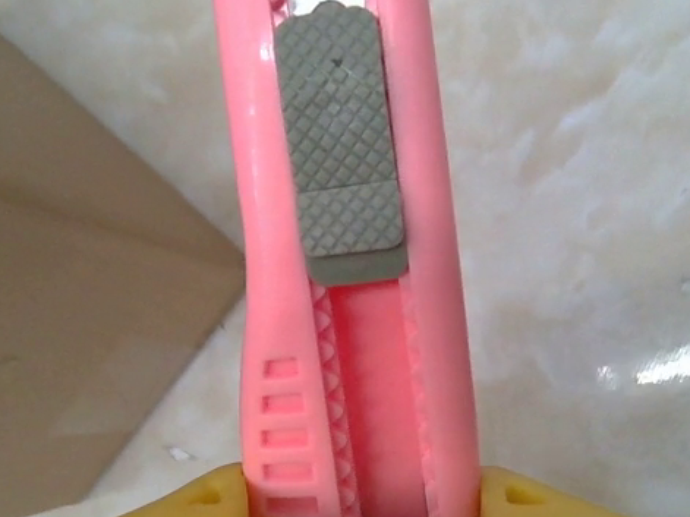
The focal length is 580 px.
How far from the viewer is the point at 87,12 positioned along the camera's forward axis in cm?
30.1

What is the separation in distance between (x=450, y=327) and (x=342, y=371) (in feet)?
0.056

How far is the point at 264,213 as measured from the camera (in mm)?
79

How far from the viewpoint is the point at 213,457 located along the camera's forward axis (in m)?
0.231

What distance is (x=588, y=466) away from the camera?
18.7cm

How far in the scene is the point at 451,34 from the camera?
233mm

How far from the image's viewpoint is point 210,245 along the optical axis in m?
0.218

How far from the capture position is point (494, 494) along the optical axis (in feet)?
0.259

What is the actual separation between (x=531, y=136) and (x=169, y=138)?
160 millimetres

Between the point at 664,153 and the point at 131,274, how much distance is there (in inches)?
7.20

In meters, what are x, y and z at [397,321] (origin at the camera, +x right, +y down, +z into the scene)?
(0.008, 0.009, 0.082)

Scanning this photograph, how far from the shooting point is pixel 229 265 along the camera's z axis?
0.722 feet

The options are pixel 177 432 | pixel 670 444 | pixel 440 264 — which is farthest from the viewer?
pixel 177 432

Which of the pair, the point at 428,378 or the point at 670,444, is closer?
the point at 428,378

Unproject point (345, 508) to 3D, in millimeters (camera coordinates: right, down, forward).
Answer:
(0, 36, 81)

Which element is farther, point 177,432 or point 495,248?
point 177,432

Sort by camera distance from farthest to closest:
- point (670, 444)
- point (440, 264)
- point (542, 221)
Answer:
point (542, 221) → point (670, 444) → point (440, 264)

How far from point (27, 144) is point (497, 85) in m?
0.164

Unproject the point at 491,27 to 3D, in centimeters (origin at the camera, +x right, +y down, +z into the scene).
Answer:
(5.7, -9.0, 22.8)

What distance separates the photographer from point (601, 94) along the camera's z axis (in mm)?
209

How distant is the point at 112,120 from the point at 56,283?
147 millimetres

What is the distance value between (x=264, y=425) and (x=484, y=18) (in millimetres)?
202

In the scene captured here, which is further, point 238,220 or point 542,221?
point 238,220
